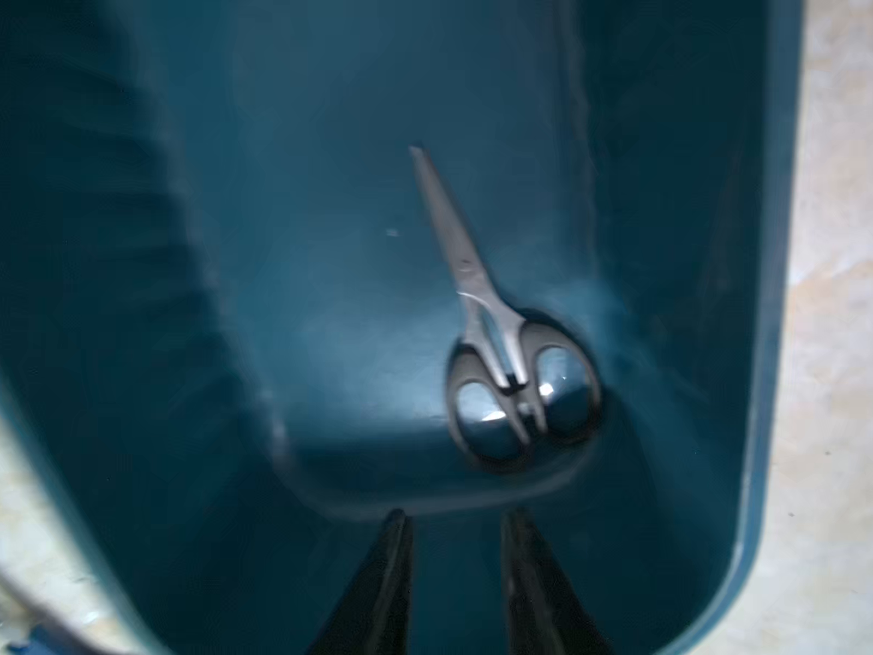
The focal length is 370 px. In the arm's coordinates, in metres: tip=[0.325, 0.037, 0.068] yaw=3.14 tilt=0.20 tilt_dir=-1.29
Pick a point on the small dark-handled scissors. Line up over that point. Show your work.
Small dark-handled scissors: at (475, 364)
Where the gripper would land: (447, 416)
Error right in the picture ≈ 0.011 m
Error up in the picture ≈ 0.022 m
Picture right, in the arm's axes = (cos(yaw), sin(yaw)) = (cos(3.14), sin(3.14)) = (-1.000, 0.002)
Picture up, in the arm's axes = (-sin(yaw), cos(yaw)) = (-0.002, -1.000)
Move = error right × picture right + error up × picture up = 0.011 × (-1.000, 0.002) + 0.022 × (-0.002, -1.000) = (-0.011, -0.022) m
New position = tip + move = (0.325, 0.037) + (-0.011, -0.022) = (0.314, 0.015) m
Distance to move = √((-0.011)² + (-0.022)²) = 0.025 m
Already lined up (within 0.02 m)? 0.025 ≥ 0.02, so no
